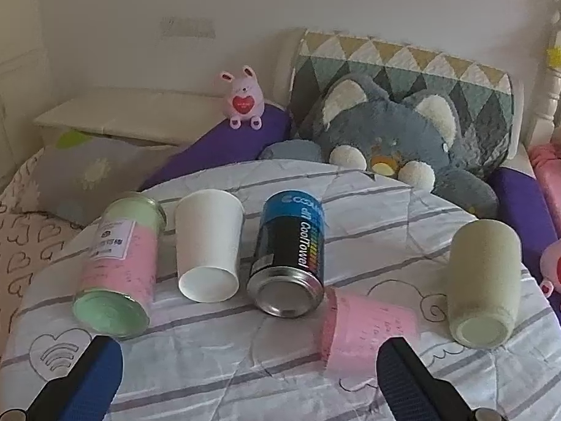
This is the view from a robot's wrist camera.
the blue-and-black can @ (x=287, y=266) width (inches) = 2.3
grip width for the white paper cup @ (x=209, y=219) (inches) = 2.2
max dimension of the white paper cup @ (x=209, y=219) (inches) = 4.1
